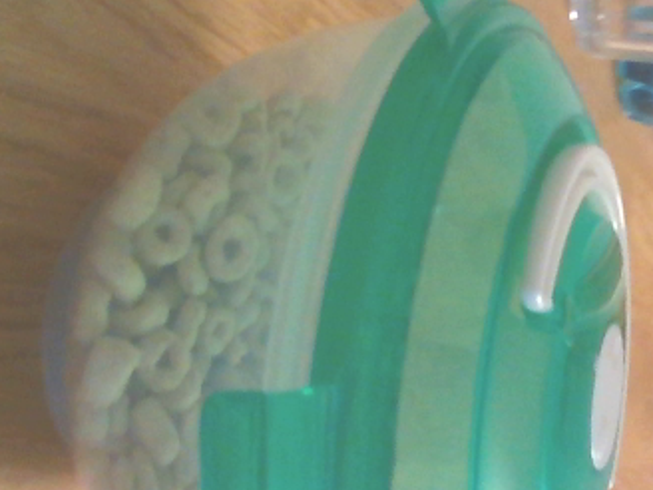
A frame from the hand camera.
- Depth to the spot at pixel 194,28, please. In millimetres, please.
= 321
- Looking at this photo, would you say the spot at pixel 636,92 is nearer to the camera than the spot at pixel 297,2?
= No
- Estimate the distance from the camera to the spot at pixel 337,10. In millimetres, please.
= 398
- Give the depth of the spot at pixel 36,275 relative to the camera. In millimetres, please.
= 272
